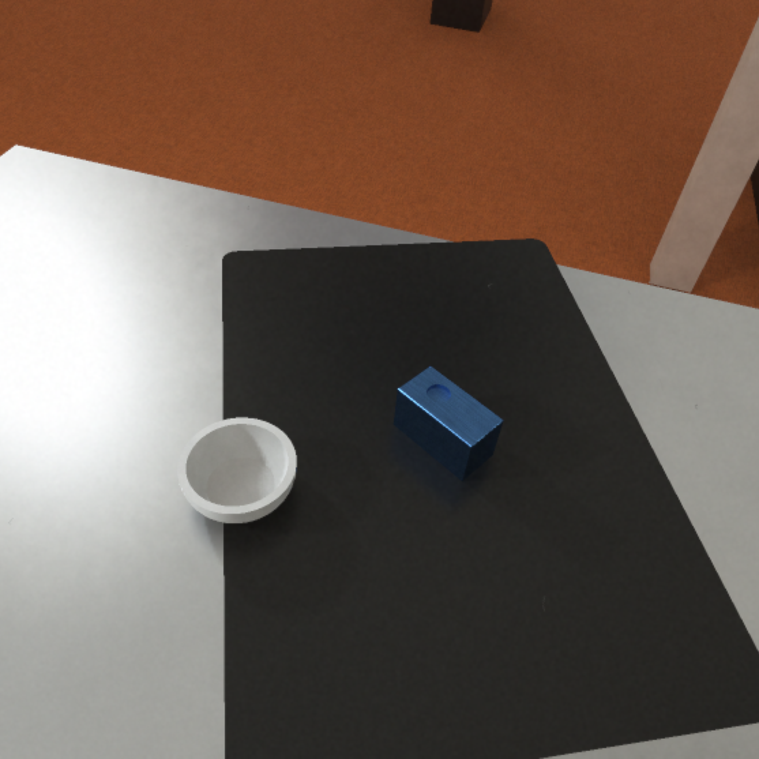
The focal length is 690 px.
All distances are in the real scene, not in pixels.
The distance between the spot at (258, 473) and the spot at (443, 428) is 0.12 m.
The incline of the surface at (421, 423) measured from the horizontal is 90 degrees.
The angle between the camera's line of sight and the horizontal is 47 degrees.
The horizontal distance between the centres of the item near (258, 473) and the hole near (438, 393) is 0.13 m.
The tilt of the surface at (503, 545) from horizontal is 0 degrees.
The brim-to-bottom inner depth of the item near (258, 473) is 0.02 m.
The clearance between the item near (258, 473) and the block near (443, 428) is 0.07 m.
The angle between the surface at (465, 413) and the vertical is 90 degrees.
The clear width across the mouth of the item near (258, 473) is 0.06 m.
